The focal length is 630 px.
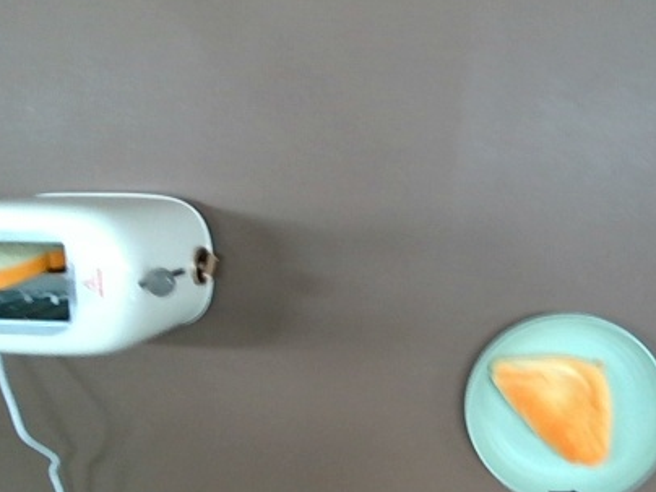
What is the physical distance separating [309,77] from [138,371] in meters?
0.375

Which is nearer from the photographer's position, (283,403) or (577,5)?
(577,5)

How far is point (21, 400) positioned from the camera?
0.768 metres

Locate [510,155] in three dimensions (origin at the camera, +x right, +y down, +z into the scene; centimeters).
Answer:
(17.8, -8.9, 59.8)

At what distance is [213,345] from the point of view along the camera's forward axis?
70.0cm

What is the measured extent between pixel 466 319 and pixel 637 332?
0.557 feet

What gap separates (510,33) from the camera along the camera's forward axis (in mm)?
586

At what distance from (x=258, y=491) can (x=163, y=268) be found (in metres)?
0.307

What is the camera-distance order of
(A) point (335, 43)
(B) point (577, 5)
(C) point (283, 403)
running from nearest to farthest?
(B) point (577, 5) < (A) point (335, 43) < (C) point (283, 403)

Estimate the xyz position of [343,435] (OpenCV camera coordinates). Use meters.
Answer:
(0.017, 0.206, 0.674)

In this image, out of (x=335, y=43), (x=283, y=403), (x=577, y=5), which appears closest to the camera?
(x=577, y=5)

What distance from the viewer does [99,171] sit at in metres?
0.709

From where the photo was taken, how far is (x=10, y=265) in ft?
1.754

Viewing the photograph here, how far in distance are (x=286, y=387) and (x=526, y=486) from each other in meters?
0.274

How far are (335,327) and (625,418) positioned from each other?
0.310m

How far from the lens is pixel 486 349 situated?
0.618m

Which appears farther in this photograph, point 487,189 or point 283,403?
point 283,403

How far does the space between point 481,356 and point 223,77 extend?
38.7 cm

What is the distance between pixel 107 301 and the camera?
54.0cm

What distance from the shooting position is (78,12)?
0.694m

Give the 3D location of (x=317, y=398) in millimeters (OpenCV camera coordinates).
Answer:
(-10, 165, 676)

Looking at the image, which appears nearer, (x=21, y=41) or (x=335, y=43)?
(x=335, y=43)

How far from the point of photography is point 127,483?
0.746 metres
